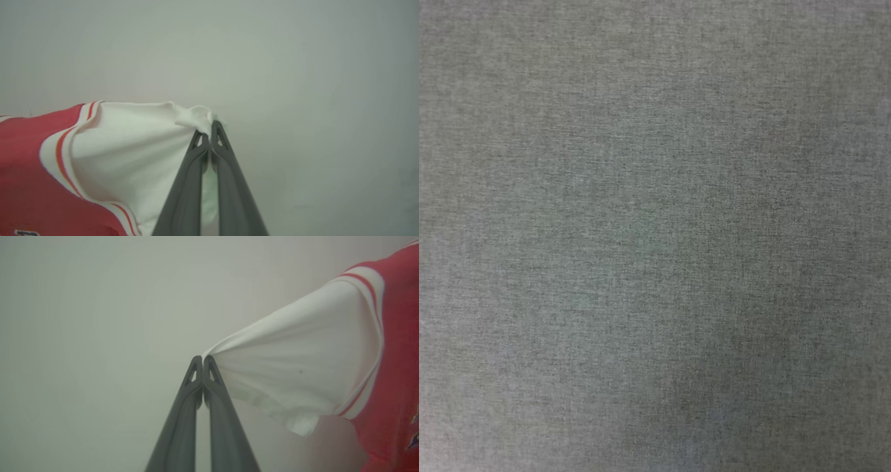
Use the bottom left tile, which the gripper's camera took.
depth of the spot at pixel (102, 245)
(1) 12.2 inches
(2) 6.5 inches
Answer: 1
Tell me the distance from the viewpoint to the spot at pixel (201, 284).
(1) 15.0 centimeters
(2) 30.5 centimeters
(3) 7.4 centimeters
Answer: 2
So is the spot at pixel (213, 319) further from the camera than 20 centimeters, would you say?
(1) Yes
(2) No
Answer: 1
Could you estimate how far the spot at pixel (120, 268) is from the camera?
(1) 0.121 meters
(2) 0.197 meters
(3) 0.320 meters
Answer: 3
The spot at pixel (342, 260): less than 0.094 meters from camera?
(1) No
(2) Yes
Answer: 1
